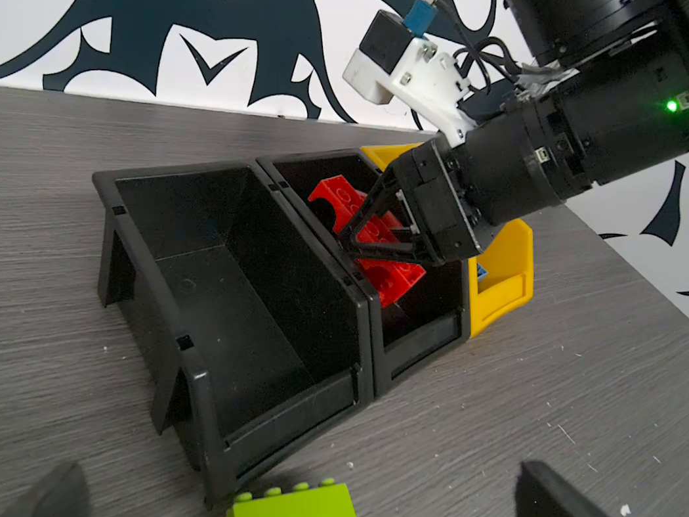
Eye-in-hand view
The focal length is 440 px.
The black bin at pixel (243, 307) is fixed in place; which horizontal direction should the yellow bin at pixel (501, 293) be shifted to reach it?

Left

do the fingertips overshoot the black bin at pixel (243, 307) when the gripper goes 14cm forward? Reply YES or NO.

NO

Would the fingertips move past the yellow bin at pixel (501, 293) with the gripper advancing 16cm? Reply YES or NO.

NO

